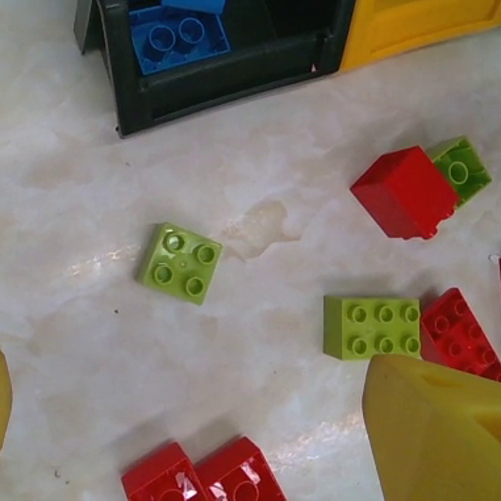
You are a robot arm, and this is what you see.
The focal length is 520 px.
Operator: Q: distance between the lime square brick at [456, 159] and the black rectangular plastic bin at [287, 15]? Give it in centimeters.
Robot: About 13.2 cm apart.
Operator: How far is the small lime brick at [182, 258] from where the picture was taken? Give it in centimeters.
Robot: Roughly 24.8 cm.
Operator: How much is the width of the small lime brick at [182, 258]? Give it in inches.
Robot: roughly 1.3 in
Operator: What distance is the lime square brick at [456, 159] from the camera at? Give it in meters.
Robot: 0.301 m.
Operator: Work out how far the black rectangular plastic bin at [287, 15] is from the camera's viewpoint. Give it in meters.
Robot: That's 0.277 m.
